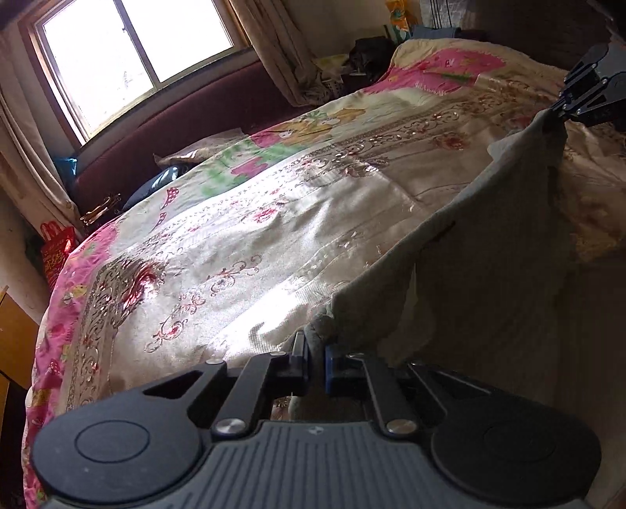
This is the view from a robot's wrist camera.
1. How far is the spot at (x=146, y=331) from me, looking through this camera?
The spot at (x=146, y=331) sits about 357 mm away.
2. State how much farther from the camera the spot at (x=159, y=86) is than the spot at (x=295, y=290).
Approximately 1192 mm.
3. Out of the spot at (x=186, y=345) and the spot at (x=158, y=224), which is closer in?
The spot at (x=186, y=345) is in front.
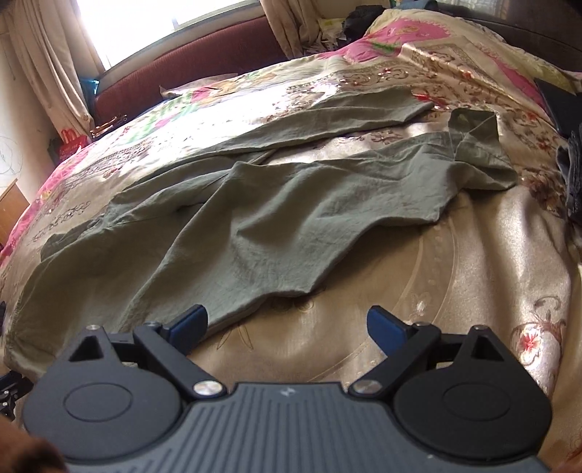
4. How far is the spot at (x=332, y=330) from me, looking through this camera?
The spot at (x=332, y=330) sits about 178 mm away.
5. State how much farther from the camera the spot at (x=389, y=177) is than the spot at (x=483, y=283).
Approximately 124 mm.
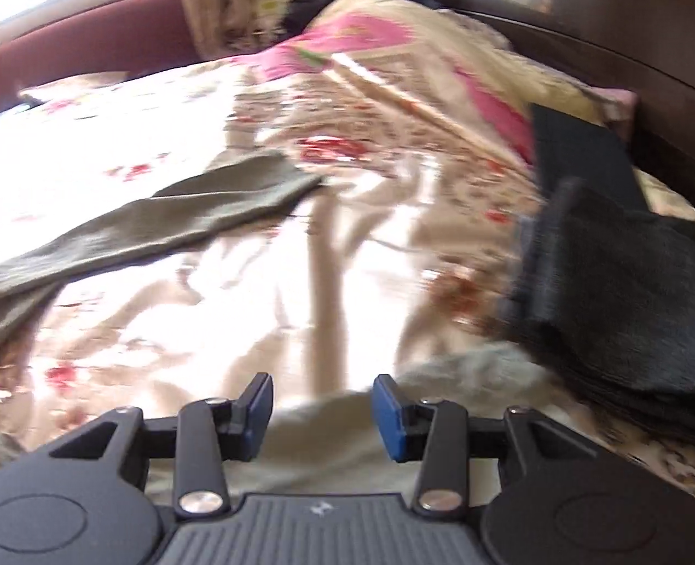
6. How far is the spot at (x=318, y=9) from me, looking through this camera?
The spot at (x=318, y=9) sits about 1211 mm away.
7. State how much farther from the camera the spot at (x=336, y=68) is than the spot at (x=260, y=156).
Approximately 161 mm.
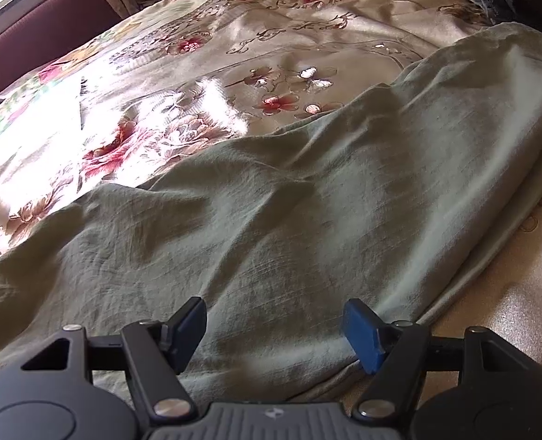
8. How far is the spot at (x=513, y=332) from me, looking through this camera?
The spot at (x=513, y=332) sits about 124 mm away.
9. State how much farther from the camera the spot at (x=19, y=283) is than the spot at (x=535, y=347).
Approximately 78 mm.
